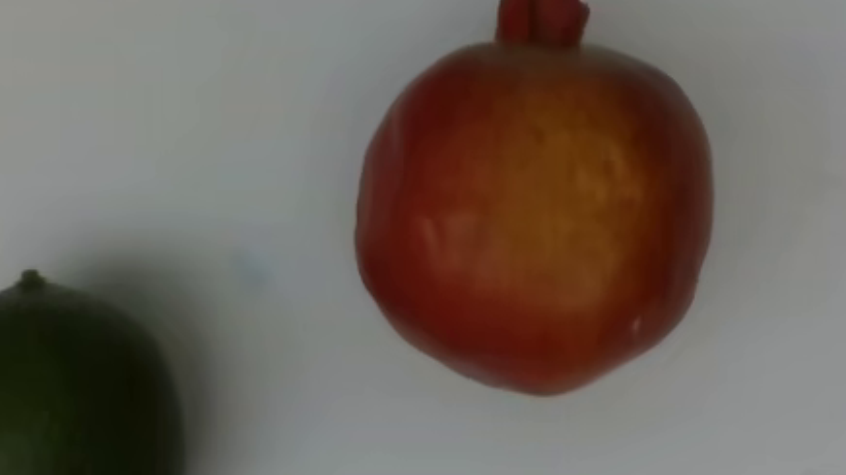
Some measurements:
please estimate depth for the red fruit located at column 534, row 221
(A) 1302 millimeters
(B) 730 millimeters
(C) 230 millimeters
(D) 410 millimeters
(C) 230 millimeters
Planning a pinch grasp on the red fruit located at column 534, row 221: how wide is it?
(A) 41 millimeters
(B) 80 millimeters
(B) 80 millimeters
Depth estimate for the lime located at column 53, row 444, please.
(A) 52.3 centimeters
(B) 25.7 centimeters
(B) 25.7 centimeters
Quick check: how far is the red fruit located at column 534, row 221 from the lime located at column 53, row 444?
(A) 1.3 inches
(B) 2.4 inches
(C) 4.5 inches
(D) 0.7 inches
(C) 4.5 inches
